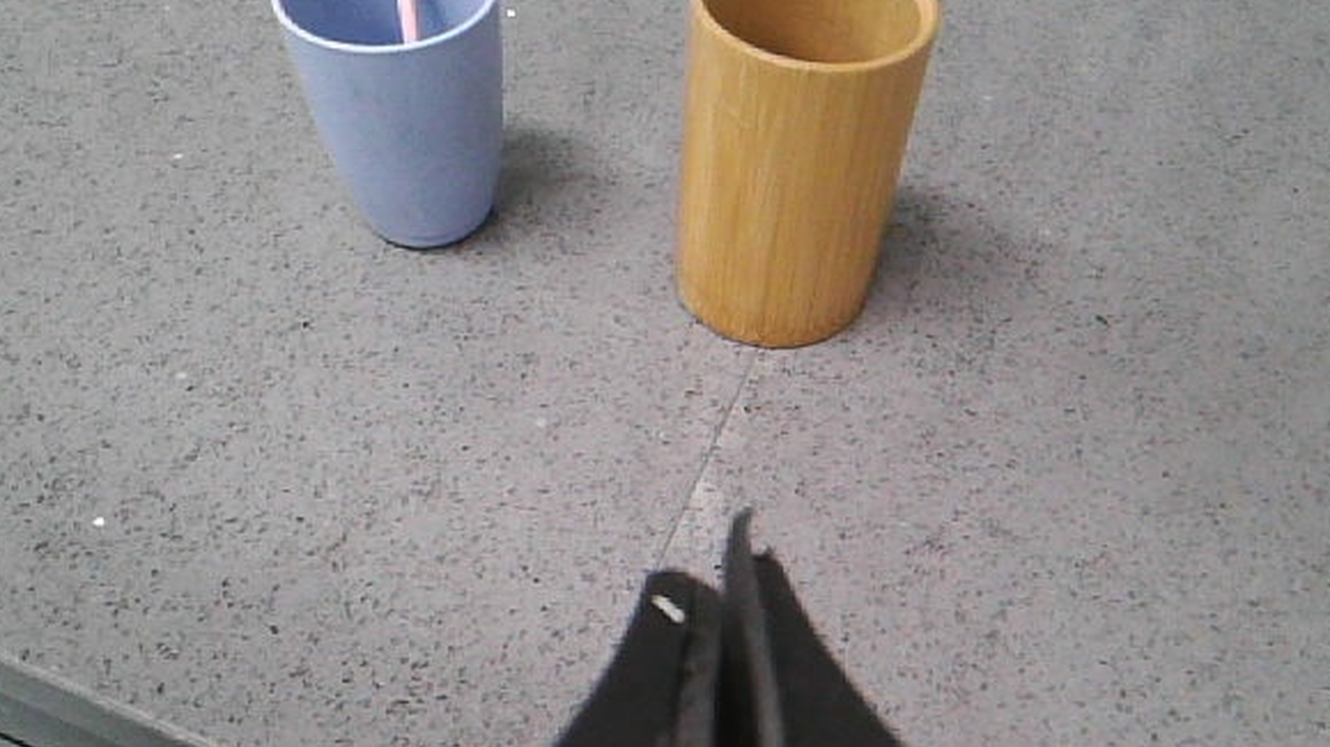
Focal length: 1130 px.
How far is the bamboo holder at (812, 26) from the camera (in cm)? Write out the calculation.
Real size ≈ 7.5 cm
Edges: (684, 133), (905, 144)
Apparent size = √((905 − 684)² + (144 − 133)²) = 221 px
Distance from the camera = focal length × real size / apparent size = 1130 × 7.5 / 221 = 38.3 cm
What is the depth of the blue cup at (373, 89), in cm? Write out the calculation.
Real size ≈ 7.0 cm
Edges: (304, 93), (501, 82)
Apparent size = √((501 − 304)² + (93 − 82)²) = 197 px
Distance from the camera = focal length × real size / apparent size = 1130 × 7.0 / 197 = 40.2 cm
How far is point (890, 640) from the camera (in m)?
0.36
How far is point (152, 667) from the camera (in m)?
0.34
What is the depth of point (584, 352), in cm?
43.4
